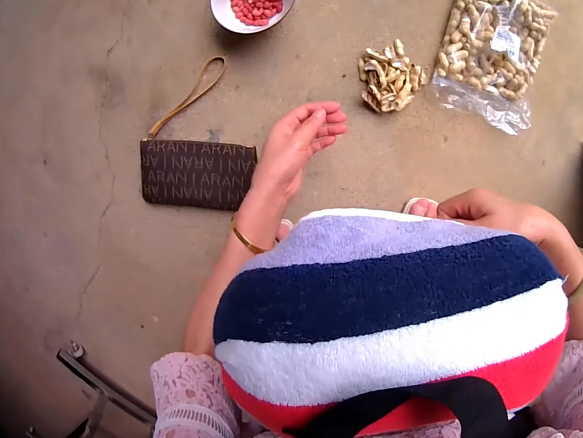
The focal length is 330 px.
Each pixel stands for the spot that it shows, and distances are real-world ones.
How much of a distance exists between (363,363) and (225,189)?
0.40 metres

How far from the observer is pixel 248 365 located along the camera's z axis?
0.537ft

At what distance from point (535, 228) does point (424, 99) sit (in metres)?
0.29

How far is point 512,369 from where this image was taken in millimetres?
131

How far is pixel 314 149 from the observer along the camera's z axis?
0.40 meters

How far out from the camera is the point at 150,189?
1.653 ft

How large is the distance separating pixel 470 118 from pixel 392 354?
44.4 centimetres

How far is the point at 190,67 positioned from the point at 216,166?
16.0 centimetres

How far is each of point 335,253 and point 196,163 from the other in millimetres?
363

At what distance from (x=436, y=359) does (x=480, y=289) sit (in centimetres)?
4.4

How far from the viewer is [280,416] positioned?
152mm

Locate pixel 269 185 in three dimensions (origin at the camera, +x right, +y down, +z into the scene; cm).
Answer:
(-2.3, -3.4, 33.7)

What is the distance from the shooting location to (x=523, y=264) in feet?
0.50

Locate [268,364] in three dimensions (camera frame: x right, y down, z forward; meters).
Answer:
(-0.015, 0.074, 0.158)

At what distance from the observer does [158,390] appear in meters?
0.26

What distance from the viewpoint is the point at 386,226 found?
209 millimetres

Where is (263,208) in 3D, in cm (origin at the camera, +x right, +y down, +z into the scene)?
(-3.0, -1.1, 34.3)

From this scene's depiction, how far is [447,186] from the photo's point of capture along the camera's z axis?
506 mm
